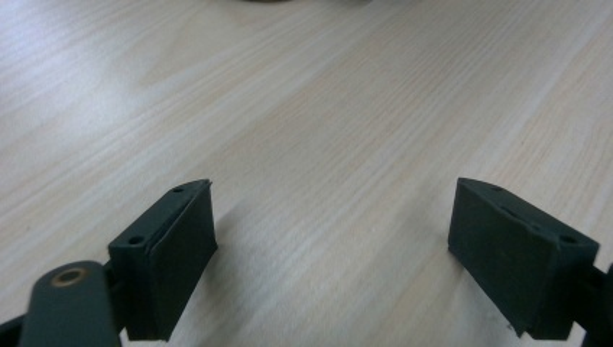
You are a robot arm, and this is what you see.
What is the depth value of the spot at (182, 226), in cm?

The depth is 7.2cm.

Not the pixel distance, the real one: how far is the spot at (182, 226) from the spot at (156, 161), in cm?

approx 6.3cm

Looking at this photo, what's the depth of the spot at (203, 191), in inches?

Its depth is about 3.3in.

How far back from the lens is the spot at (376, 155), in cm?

Maybe 12.5cm.

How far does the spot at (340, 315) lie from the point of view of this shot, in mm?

Depth: 96mm.

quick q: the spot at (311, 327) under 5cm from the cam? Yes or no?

No.

